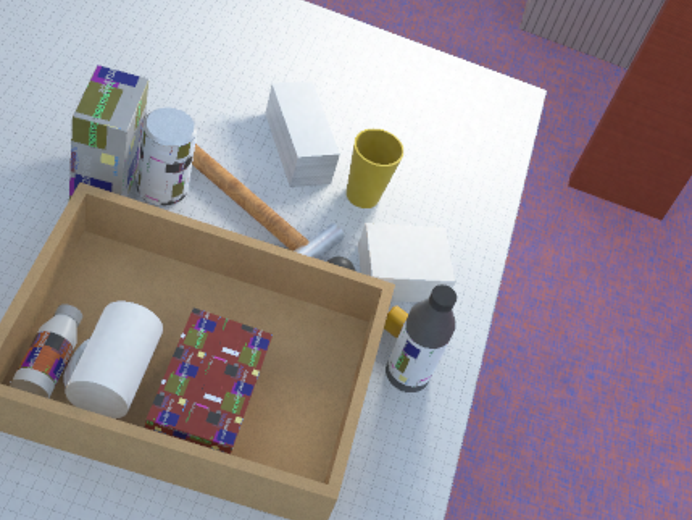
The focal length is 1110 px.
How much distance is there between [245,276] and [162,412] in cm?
25.4

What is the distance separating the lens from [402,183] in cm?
158.2

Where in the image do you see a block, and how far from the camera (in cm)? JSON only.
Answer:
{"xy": [302, 134], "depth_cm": 151.2}

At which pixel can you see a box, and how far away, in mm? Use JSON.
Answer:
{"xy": [407, 259], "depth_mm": 1434}

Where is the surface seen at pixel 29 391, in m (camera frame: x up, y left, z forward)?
(-0.142, 0.341, 1.242)

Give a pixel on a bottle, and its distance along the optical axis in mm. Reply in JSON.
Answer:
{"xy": [49, 352], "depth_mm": 1252}

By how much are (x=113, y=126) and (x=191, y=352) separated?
28.3 centimetres

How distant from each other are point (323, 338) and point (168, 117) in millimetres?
335

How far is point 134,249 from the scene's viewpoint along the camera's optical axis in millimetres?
1412

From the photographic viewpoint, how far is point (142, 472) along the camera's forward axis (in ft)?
4.043

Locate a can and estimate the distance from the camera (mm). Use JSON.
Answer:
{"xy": [166, 155], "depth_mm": 1387}

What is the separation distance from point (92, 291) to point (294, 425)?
29.3cm

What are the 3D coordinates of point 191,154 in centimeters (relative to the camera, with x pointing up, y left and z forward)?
(13.3, 19.4, 141.1)

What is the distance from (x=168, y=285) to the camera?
54.74 inches

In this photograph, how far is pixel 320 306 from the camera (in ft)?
4.651

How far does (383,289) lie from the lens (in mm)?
1363

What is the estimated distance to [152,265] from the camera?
4.603 ft

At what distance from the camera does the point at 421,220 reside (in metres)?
1.547
